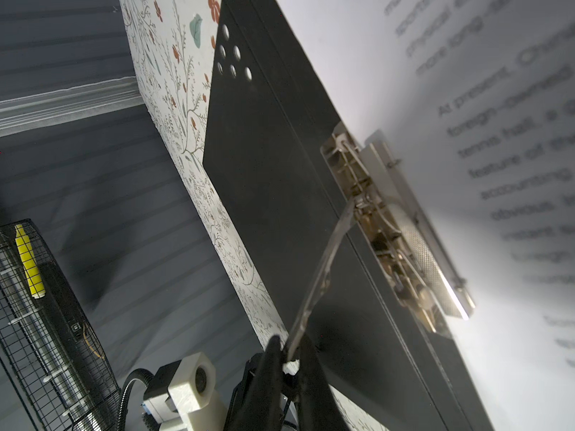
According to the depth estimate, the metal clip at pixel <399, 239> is 105 mm from the camera.
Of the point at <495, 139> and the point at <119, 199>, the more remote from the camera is the point at <119, 199>.
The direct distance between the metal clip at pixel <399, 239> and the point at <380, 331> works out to 75 mm.
